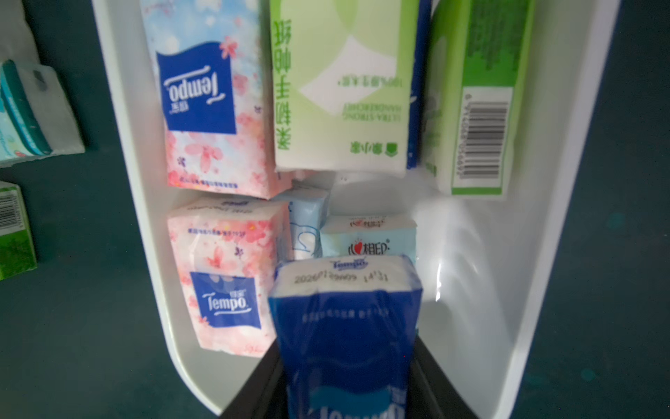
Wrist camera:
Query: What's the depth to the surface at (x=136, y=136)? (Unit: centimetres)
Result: about 10.0 cm
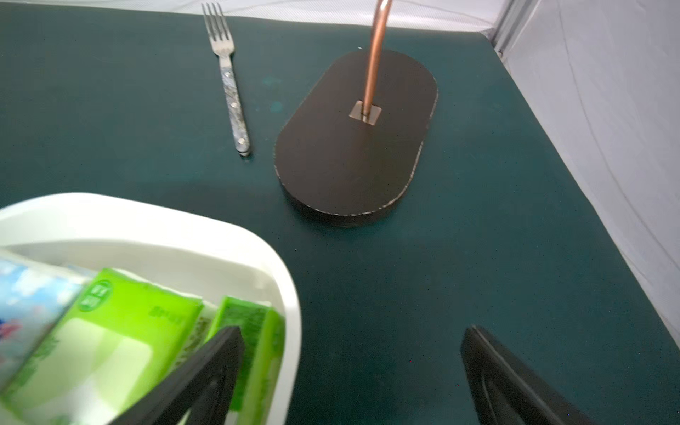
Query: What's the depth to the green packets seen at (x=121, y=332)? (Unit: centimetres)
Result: about 9.9 cm
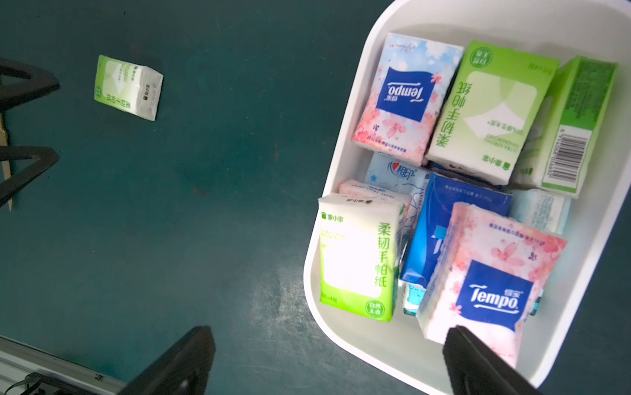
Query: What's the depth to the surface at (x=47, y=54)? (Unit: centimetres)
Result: about 38.2 cm
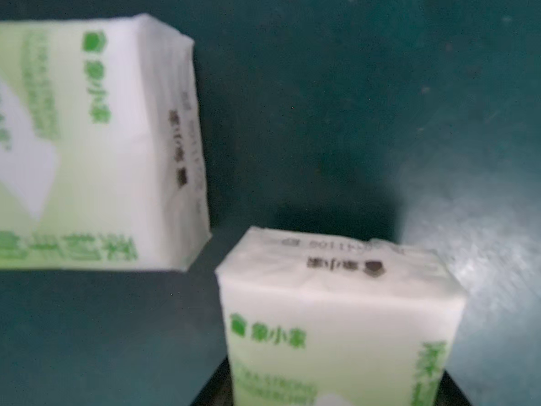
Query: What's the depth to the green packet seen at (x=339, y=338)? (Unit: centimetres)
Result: about 5.9 cm
